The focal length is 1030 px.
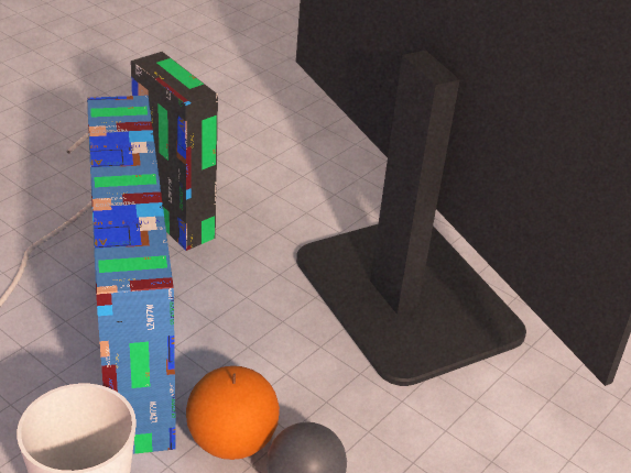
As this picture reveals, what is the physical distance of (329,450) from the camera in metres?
0.837

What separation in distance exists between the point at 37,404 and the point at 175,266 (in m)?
0.322

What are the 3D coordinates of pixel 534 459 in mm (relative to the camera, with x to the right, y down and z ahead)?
(196, 200, 923)

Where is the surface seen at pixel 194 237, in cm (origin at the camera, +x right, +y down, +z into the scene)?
(-13.0, 0.1, 110.4)

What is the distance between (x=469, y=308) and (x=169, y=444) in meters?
0.344

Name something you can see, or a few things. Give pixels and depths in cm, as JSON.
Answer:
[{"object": "cup", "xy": [74, 443], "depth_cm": 83.0}, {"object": "box", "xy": [132, 267], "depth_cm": 79.6}, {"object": "ball", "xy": [306, 463], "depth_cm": 82.7}]

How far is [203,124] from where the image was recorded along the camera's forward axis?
1021 millimetres

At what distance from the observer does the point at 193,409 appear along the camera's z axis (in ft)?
2.849

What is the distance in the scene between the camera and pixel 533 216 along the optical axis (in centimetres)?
83.8

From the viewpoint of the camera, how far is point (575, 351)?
2.733 feet

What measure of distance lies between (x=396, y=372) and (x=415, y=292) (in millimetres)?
94

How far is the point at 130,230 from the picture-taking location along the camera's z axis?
83.0 cm

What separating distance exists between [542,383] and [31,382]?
482 millimetres

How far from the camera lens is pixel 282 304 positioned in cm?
105.5

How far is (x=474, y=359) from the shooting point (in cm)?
100.3
